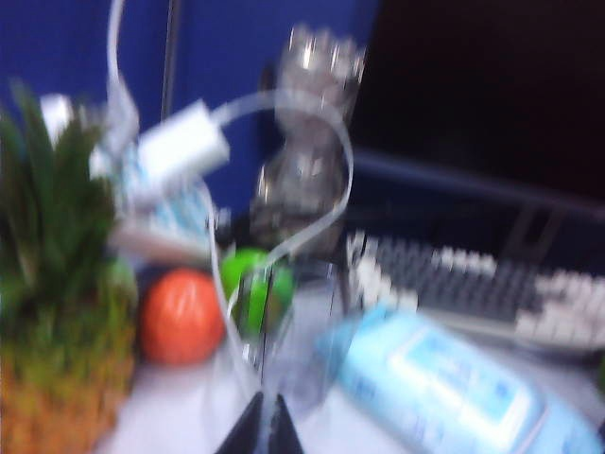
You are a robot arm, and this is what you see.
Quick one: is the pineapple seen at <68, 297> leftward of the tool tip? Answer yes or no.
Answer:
yes
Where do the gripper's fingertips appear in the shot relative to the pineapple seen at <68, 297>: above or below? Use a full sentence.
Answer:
In the shot, the gripper's fingertips are below the pineapple seen at <68, 297>.
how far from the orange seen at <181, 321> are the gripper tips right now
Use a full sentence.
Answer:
The orange seen at <181, 321> sits 27.4 centimetres from the gripper's fingertips.
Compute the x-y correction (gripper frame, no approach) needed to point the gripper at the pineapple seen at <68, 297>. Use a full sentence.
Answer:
In the end effector's frame, pointing the fingers straight at the pineapple seen at <68, 297> calls for a shift of 11.8 centimetres left and 6.2 centimetres down.
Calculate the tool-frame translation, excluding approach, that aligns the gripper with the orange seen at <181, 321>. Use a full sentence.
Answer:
The alignment correction needed for the orange seen at <181, 321> in the gripper frame is 9.7 centimetres left and 15.6 centimetres down.
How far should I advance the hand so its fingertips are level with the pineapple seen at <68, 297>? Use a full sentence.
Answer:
Moving straight along its axis, the tool tip reaches the level of the pineapple seen at <68, 297> after 11.4 centimetres.
